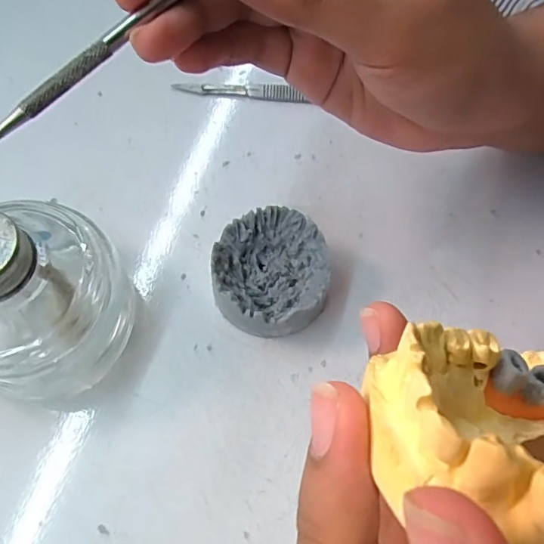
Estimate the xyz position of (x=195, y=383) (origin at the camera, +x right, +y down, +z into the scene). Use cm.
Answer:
(-3.3, 4.8, 20.9)

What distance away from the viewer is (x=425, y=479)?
6.7 centimetres

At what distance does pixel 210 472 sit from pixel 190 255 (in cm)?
9.7

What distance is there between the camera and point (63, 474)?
19.2 cm

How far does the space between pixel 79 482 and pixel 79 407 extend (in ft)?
0.09

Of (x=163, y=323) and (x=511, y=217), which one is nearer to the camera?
(x=163, y=323)

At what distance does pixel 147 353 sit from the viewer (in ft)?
0.70

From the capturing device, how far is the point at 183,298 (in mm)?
225

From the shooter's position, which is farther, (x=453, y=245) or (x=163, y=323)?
(x=453, y=245)

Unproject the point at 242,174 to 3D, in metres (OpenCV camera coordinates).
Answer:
(-0.016, -0.051, 0.255)

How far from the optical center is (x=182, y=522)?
189mm

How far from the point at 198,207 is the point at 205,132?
4.7 cm

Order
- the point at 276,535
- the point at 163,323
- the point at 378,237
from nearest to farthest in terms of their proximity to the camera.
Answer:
the point at 276,535 → the point at 163,323 → the point at 378,237

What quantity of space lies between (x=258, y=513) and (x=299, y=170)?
0.537ft

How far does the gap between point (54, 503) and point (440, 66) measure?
208mm

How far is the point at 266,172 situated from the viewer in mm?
257

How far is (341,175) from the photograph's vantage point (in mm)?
259

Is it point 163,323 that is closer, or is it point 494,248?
point 163,323

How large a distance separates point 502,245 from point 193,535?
0.19 m

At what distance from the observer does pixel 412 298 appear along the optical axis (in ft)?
0.76

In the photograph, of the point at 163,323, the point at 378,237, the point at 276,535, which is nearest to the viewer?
the point at 276,535

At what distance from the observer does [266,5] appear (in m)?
0.14

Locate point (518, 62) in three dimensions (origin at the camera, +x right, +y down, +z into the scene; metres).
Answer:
(0.087, -0.074, 0.173)
